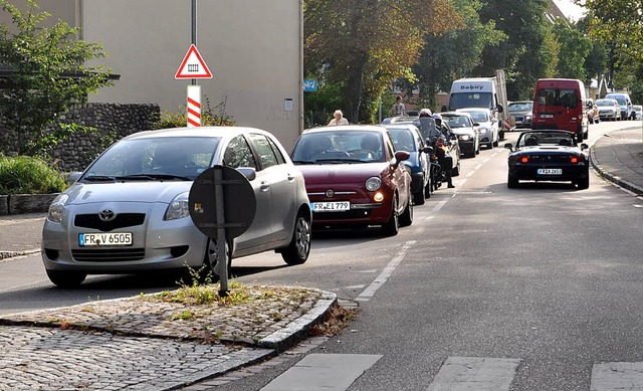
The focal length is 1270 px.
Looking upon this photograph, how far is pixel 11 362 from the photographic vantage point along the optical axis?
26.3 ft

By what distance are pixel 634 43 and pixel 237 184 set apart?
3066cm

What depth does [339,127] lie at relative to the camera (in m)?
20.5

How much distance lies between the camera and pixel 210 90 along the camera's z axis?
42344mm

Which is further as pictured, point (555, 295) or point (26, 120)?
point (26, 120)

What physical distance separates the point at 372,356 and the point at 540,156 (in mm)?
23016

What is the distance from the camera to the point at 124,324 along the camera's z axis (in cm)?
933

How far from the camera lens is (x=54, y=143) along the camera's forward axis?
2583cm

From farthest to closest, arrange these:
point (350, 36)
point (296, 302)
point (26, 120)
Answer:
point (350, 36)
point (26, 120)
point (296, 302)

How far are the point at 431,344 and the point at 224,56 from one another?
3460 cm

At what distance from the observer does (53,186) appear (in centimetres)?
2283

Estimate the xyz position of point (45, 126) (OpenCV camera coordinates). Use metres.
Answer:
(-5.63, -1.41, 26.00)

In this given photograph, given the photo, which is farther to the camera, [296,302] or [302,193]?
[302,193]

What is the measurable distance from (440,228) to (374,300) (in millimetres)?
8677

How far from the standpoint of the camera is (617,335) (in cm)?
923

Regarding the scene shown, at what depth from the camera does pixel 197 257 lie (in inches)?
490

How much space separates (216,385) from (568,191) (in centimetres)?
2409

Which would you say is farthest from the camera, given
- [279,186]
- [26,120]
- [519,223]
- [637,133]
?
[637,133]

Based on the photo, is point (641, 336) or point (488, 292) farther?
point (488, 292)

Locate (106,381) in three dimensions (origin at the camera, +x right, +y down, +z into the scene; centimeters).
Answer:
(-126, 109, 746)

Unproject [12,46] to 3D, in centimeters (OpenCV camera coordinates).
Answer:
(-612, -294, 2523)

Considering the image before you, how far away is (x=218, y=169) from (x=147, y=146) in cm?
368

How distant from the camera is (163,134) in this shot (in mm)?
14039
